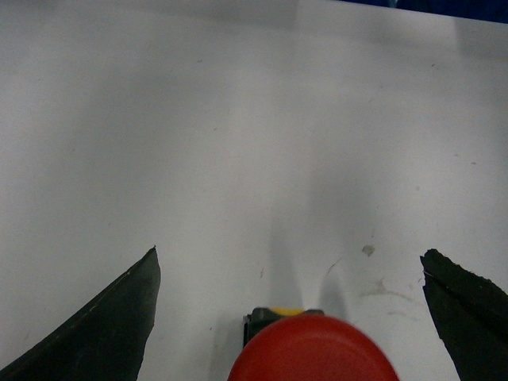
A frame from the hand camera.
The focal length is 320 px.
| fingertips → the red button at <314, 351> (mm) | 35 |
